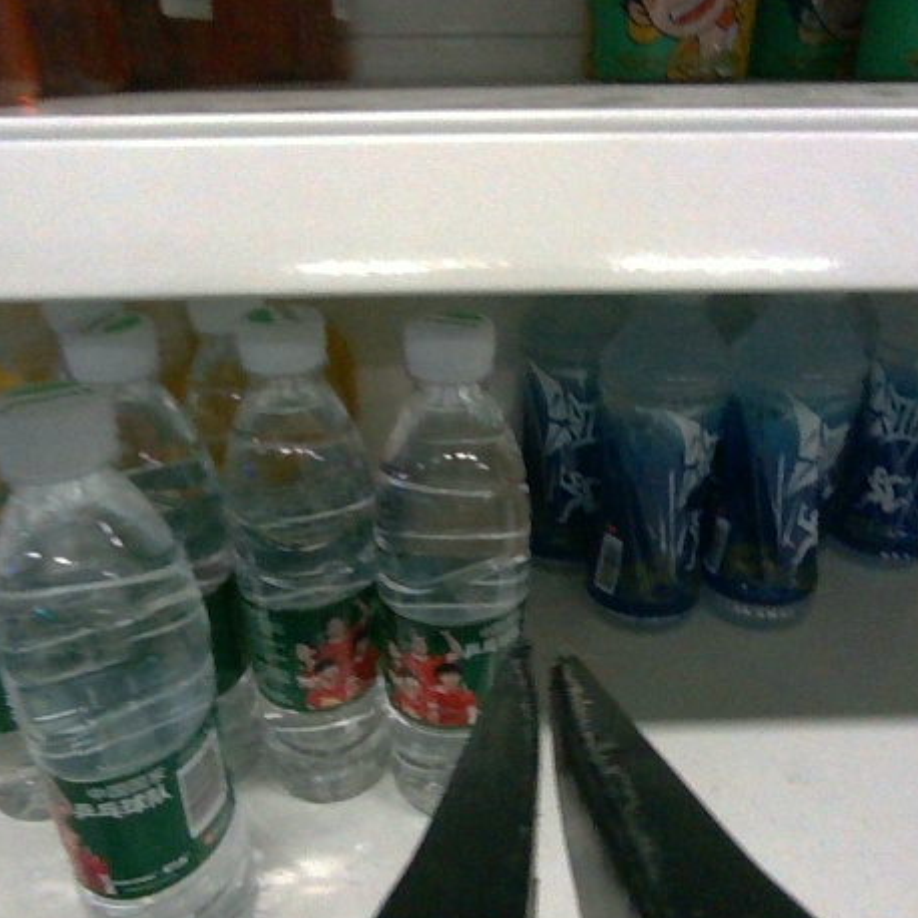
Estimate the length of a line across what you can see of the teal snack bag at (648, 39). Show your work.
Physical size ≈ 7.3 cm
Edge pixels: (592, 39), (748, 39)
Apparent size = 748 − 592 = 156 px
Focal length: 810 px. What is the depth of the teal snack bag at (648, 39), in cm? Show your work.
Distance from the camera = focal length × physical size ÷ apparent size = 810 × 7.3 ÷ 156 = 37.9 cm
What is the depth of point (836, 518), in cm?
53.3
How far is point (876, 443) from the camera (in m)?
0.497
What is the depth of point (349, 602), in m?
0.324
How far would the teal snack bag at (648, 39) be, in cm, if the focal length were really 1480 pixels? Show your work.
Distance from the camera = focal length × physical size ÷ apparent size = 1480 × 7.3 ÷ 156 = 69.3 cm
